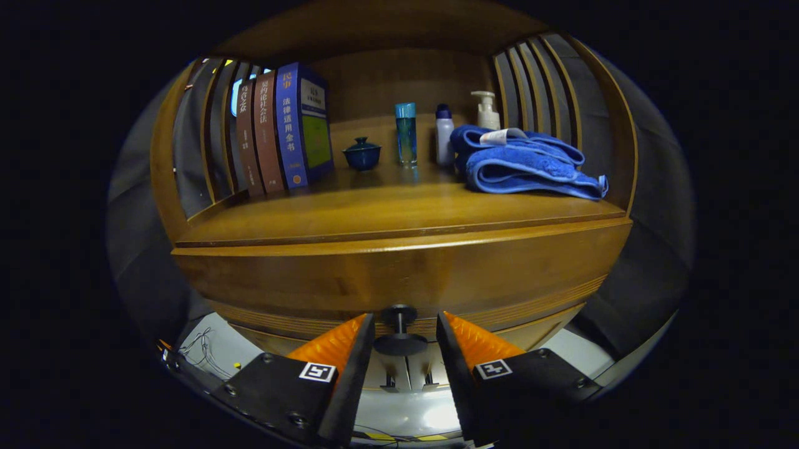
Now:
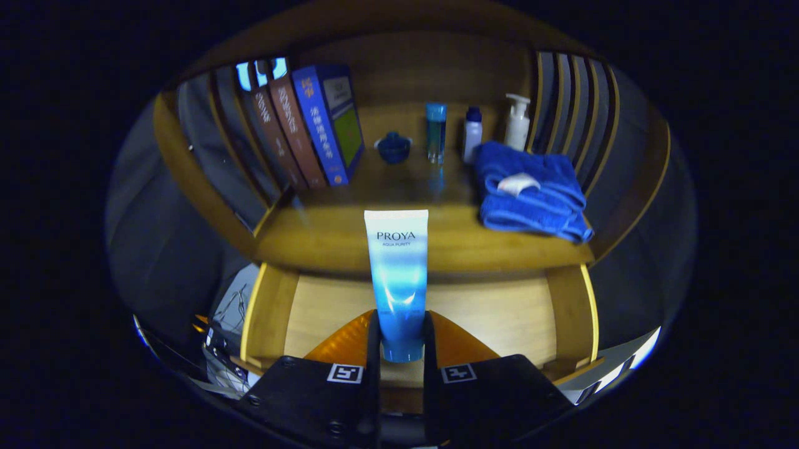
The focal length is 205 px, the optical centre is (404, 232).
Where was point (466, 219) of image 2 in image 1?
[453, 189]
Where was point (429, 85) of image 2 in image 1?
[398, 99]
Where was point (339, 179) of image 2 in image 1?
[298, 180]
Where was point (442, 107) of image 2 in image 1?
[410, 104]
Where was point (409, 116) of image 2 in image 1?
[379, 129]
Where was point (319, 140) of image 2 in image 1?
[284, 131]
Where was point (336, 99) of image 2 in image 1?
[309, 100]
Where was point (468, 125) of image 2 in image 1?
[439, 122]
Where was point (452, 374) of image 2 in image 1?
on the gripper
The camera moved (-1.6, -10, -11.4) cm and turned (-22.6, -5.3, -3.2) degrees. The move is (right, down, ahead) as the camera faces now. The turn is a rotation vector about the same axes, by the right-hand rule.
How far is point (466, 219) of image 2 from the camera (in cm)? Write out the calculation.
In image 1: (453, 189)
Lens distortion: too large to triangulate
Estimated depth: about 27.8 cm
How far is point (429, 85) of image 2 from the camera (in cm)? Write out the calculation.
In image 1: (398, 99)
Lens distortion: too large to triangulate
Estimated depth: about 31.2 cm
